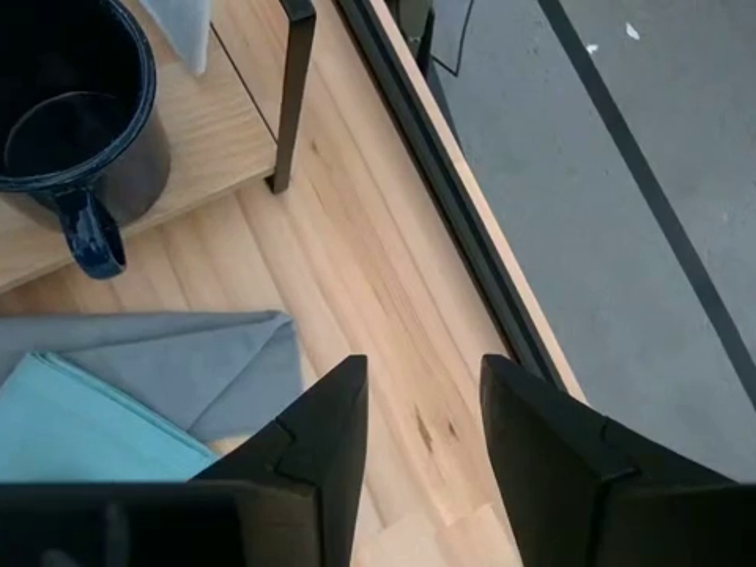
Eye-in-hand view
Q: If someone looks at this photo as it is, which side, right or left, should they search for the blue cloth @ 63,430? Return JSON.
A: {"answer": "left"}
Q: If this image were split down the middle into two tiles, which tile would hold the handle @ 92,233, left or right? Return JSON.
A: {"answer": "left"}
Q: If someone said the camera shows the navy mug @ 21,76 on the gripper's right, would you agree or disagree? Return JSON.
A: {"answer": "disagree"}
